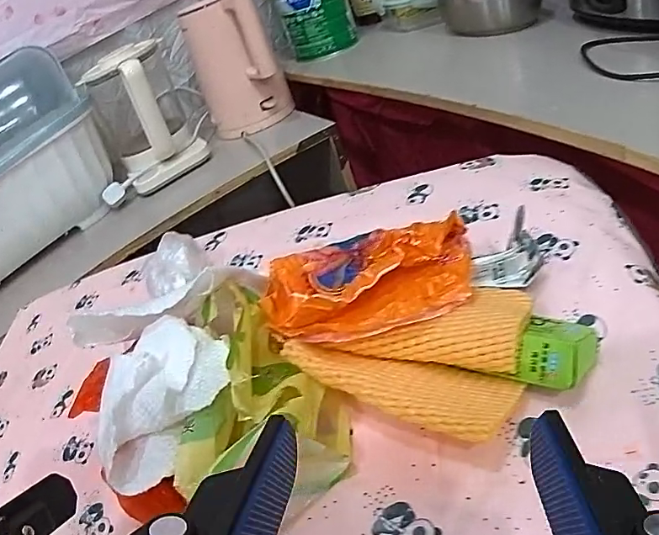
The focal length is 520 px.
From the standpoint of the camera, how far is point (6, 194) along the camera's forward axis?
681 millimetres

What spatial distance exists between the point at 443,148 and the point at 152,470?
1.921 ft

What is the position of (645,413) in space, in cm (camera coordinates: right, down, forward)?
(16.9, 7.9, 23.7)

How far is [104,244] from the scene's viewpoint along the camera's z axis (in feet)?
2.374

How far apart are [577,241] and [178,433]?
0.301 meters

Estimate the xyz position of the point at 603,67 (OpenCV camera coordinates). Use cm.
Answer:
(32.4, -25.2, 54.2)

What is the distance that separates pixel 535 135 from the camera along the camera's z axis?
0.499 meters

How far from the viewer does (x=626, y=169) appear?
0.427 metres

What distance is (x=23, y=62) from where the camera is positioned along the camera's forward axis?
0.705m

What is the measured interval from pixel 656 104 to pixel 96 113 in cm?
79.3

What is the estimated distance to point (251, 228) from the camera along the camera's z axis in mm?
547

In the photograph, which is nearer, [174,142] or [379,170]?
[174,142]

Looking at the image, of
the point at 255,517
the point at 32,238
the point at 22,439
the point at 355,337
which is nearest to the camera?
the point at 255,517

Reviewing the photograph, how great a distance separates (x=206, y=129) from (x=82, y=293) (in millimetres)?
431

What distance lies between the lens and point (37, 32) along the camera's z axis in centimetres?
78.3

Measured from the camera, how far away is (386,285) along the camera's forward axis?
299 millimetres

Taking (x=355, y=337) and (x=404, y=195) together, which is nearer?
(x=355, y=337)

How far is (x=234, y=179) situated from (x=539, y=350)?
573 mm

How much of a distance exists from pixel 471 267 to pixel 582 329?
0.260 feet

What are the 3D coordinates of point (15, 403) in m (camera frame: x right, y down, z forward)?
(-0.336, 0.133, 0.464)

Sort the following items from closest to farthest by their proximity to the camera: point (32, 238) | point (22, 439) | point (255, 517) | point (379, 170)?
point (255, 517)
point (22, 439)
point (32, 238)
point (379, 170)

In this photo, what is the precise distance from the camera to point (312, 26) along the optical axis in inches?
34.31
